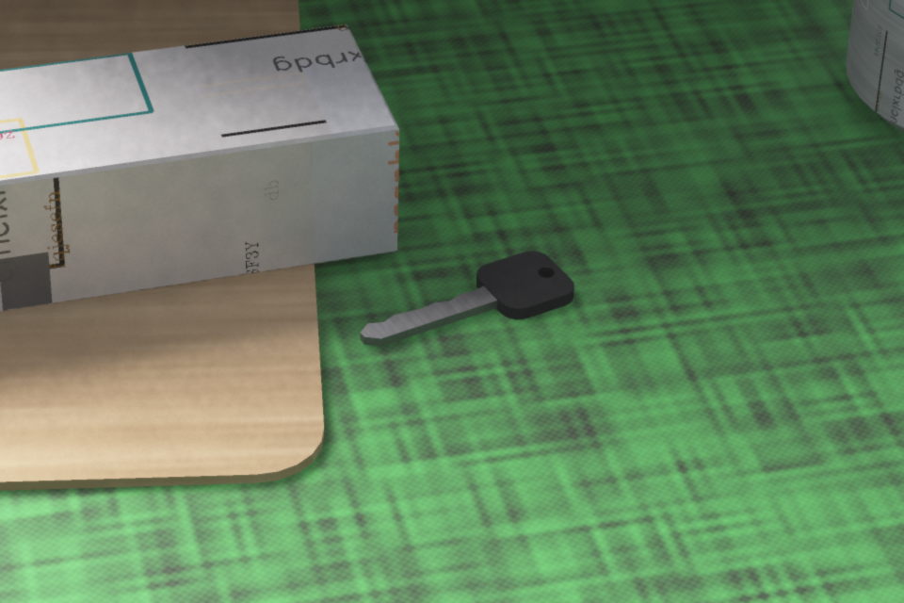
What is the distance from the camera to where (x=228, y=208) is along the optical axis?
638mm

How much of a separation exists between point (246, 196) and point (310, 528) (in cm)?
9.0

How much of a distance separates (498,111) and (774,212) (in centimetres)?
7.9

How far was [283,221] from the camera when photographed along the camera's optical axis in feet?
2.116

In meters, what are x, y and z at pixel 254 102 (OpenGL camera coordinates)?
(-0.045, 0.046, -0.645)

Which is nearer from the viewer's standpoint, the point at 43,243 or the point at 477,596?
the point at 477,596

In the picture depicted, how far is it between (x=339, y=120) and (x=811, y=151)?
132mm

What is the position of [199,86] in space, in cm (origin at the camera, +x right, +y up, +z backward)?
(-5.8, 5.0, -65.0)

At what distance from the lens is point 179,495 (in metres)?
0.593

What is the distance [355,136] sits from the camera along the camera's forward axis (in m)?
0.637

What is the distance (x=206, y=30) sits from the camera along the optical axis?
29.03 inches

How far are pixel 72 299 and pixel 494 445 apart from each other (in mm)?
106

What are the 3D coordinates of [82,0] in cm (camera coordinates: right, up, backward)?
(-9.8, 8.0, -74.8)

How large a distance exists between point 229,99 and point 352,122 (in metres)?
0.030

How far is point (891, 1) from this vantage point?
68.8 cm

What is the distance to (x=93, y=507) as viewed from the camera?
589mm

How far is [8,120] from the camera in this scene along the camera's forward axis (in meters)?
0.636

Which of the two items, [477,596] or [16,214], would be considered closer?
[477,596]

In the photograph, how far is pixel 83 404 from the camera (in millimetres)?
612

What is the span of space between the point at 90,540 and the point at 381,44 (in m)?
0.204
